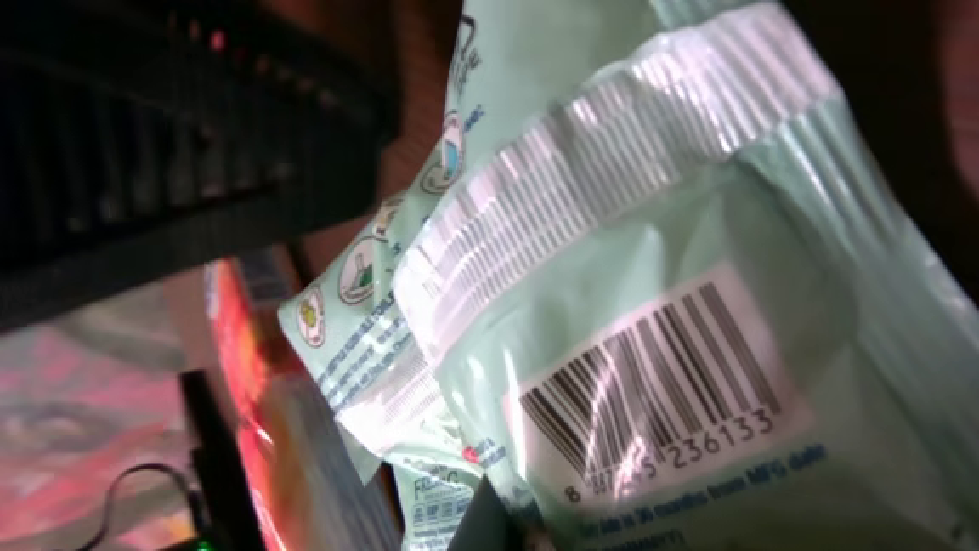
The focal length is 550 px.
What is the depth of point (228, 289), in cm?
20.4
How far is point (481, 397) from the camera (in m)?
0.074
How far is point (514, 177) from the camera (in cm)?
6.7
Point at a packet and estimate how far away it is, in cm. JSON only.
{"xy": [716, 349], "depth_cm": 5.7}
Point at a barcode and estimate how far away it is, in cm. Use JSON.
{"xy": [663, 388], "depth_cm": 5.9}
